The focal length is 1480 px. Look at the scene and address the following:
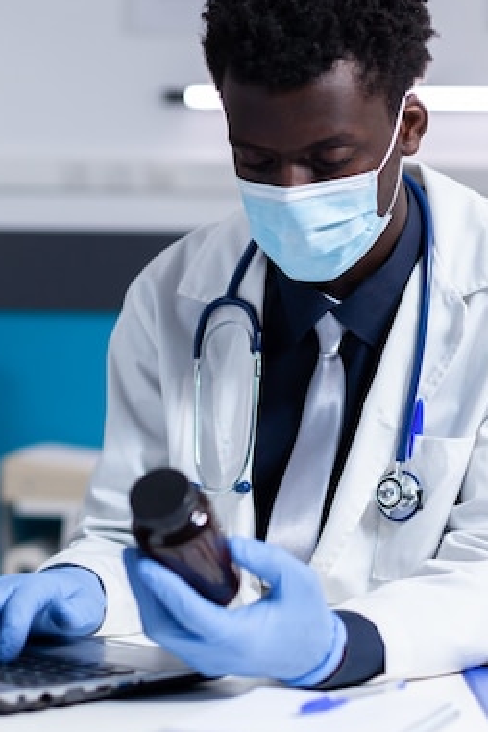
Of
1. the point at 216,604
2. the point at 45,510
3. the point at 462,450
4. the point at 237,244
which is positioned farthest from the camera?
the point at 45,510

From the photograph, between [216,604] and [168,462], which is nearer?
[216,604]

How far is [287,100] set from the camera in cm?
137

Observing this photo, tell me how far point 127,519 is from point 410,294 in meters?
0.37

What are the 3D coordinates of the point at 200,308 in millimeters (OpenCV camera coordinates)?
(-47, -63, 1600)

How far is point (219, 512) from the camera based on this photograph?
1503 millimetres

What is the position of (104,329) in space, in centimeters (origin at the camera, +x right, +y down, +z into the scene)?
(-37, -10, 396)

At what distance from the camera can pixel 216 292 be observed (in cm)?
159

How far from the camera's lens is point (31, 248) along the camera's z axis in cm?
399

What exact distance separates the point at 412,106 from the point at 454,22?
2.55 m

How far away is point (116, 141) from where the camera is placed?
13.3 ft

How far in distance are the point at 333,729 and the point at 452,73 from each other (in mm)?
3299

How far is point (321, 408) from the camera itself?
1.49 metres

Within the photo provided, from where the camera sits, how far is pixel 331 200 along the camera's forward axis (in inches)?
57.0

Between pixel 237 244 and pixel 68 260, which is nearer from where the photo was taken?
pixel 237 244

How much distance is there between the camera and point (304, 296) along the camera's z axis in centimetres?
154

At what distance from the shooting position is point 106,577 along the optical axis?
1.36m

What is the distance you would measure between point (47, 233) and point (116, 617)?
2774 mm

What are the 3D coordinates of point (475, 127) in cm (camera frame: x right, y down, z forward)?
(63, -64, 397)

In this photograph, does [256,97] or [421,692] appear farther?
[256,97]

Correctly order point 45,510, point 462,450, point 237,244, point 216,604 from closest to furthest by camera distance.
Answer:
point 216,604
point 462,450
point 237,244
point 45,510

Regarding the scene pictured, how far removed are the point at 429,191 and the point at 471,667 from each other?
1.97ft

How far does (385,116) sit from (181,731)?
78 cm
